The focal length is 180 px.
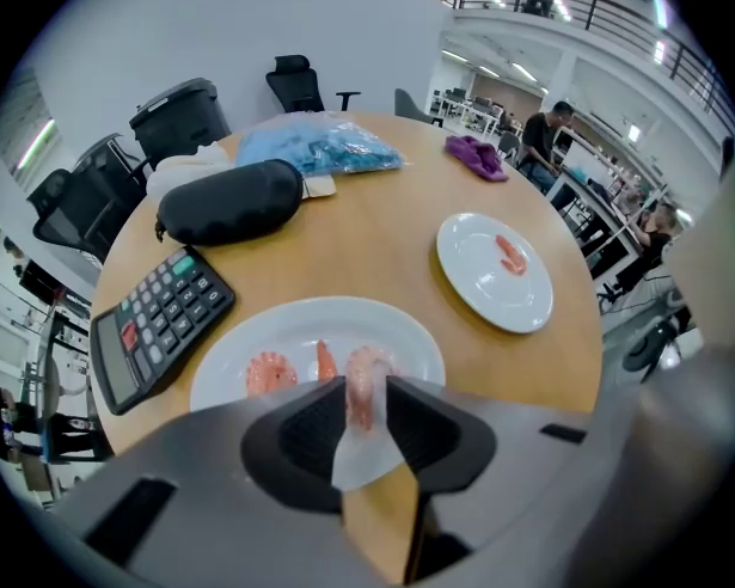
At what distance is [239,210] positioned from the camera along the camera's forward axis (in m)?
0.13

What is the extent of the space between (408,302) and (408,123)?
24.50 inches

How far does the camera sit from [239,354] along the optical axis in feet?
0.36

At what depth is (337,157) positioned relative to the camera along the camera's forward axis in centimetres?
20.8

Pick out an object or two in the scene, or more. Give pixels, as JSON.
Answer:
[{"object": "held shrimp", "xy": [366, 379]}]

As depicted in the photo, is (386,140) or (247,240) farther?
(386,140)

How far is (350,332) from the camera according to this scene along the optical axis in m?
0.13

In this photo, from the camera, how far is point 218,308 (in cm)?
11.8

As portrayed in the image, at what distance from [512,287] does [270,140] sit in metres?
0.37

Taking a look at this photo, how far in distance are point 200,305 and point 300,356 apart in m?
0.09

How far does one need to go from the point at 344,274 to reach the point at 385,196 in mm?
131

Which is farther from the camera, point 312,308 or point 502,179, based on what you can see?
point 502,179

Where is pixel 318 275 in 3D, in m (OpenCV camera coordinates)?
(-0.043, -0.016, 0.155)

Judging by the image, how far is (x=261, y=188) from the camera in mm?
127

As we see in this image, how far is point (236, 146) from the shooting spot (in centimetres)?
30.0

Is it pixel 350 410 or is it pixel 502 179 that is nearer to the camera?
pixel 350 410

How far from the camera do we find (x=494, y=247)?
18.3 centimetres

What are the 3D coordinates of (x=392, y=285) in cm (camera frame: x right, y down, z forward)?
(2.2, -0.8, 15.6)
